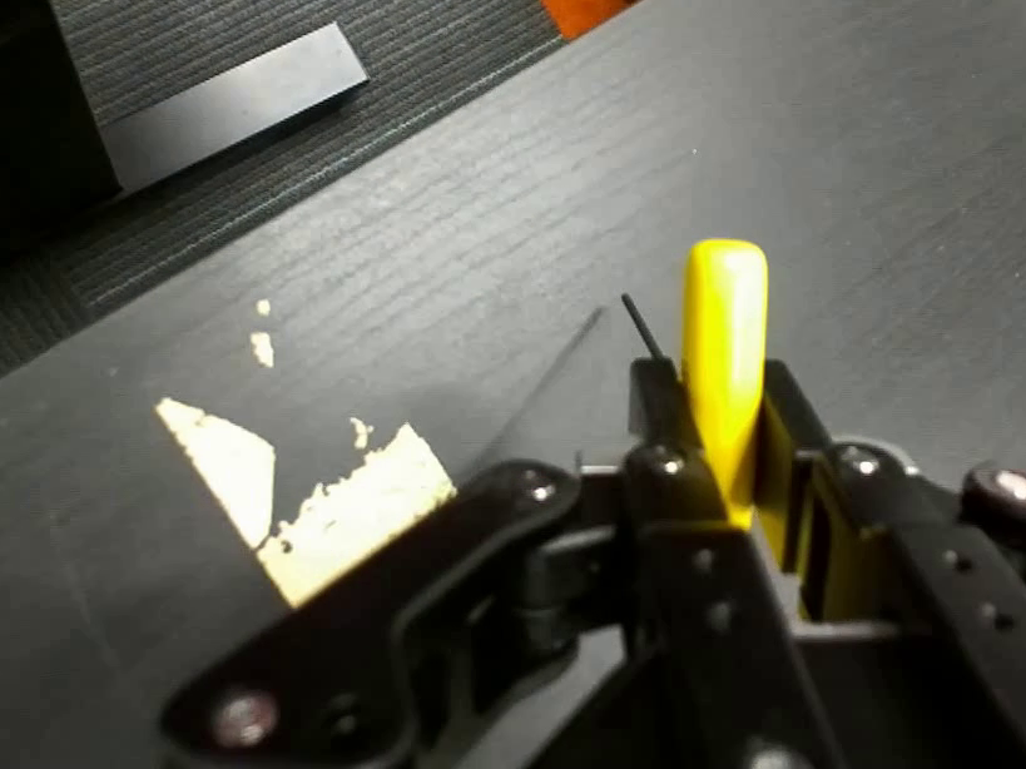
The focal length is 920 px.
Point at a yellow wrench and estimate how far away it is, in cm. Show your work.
Pixel: (727, 306)
Edges: (682, 381), (762, 384)
Apparent size = √((762 − 682)² + (384 − 381)²) = 80 px
Physical size ≈ 1.3 cm
Distance = focal length × physical size ÷ apparent size = 920 × 1.3 ÷ 80 = 14.9 cm
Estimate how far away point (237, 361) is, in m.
0.229
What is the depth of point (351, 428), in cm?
23.6
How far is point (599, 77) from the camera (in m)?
0.274
